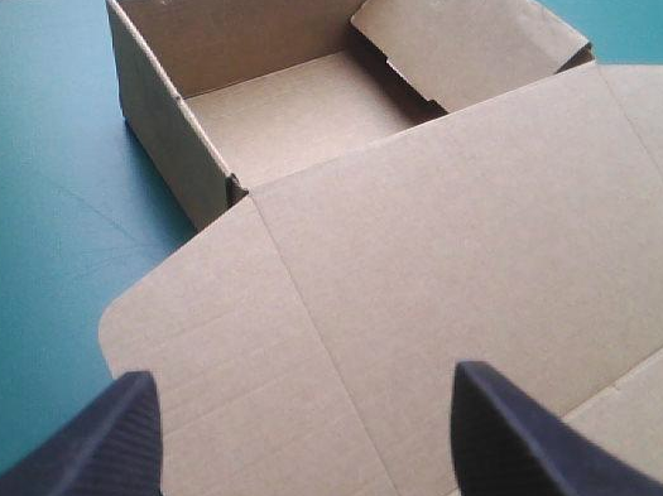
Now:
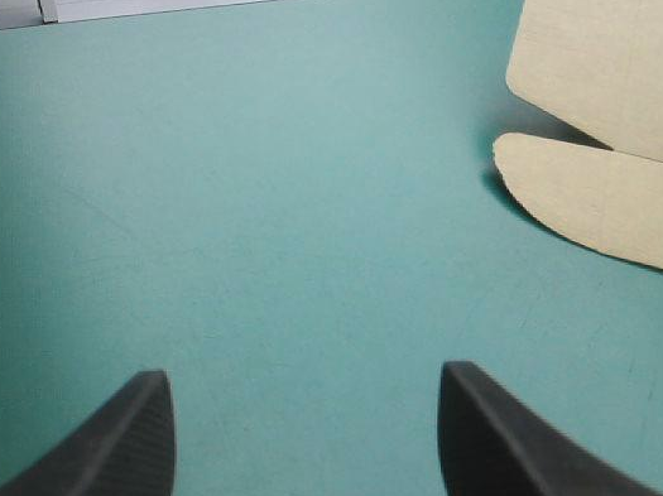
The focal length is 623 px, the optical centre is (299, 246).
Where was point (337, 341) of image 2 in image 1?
hidden
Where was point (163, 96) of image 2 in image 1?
hidden
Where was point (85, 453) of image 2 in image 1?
on the gripper
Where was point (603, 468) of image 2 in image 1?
on the gripper
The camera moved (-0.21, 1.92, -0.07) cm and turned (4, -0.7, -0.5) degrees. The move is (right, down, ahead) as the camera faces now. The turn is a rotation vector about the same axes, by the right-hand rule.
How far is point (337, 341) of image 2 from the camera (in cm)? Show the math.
Same point in image 1: hidden, so can't triangulate
Estimated depth ≈ 37.7 cm
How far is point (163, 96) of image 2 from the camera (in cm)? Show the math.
Same point in image 1: hidden, so can't triangulate
Estimated depth ≈ 53.5 cm
